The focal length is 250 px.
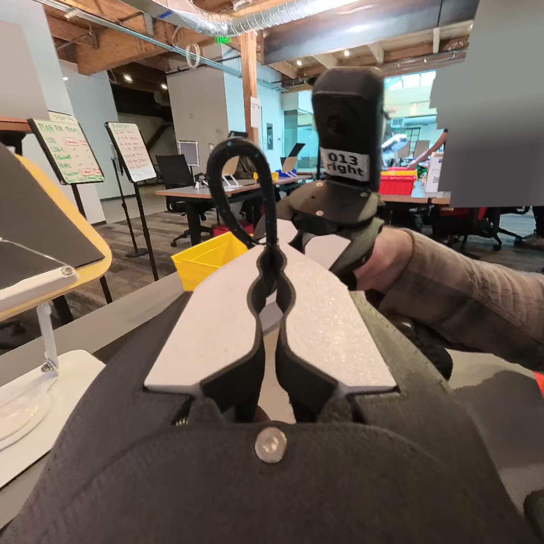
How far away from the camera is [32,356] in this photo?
0.433m

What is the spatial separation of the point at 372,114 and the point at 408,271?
15.8cm

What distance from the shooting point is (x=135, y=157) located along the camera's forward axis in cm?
153.1

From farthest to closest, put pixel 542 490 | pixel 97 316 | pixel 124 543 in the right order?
pixel 97 316 → pixel 542 490 → pixel 124 543

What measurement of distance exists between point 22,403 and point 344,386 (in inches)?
18.11

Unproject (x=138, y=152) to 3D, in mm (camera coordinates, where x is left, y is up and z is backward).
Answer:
(817, 734, -1551)

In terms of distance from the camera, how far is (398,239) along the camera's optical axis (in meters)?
0.248

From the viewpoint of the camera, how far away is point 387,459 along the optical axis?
0.156ft

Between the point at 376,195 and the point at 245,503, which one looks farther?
the point at 376,195

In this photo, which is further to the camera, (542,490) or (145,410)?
(542,490)

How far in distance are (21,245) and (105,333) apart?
243 millimetres

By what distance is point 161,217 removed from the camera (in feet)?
16.318

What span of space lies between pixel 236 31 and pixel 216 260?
4.515 metres

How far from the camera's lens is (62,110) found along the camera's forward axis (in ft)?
11.927

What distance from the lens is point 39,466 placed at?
0.915ft

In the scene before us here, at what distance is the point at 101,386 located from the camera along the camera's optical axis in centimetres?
6.4

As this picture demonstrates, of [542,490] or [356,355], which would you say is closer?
[356,355]

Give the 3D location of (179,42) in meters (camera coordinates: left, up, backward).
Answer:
(1.633, 4.102, -4.477)

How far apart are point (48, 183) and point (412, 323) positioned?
552 millimetres

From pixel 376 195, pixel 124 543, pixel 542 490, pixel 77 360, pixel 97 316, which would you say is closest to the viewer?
pixel 124 543

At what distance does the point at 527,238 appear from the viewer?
9.745 ft

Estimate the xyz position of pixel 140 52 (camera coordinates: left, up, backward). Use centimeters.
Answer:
(253.6, 427.5, -488.7)

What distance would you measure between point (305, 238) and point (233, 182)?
286.7cm
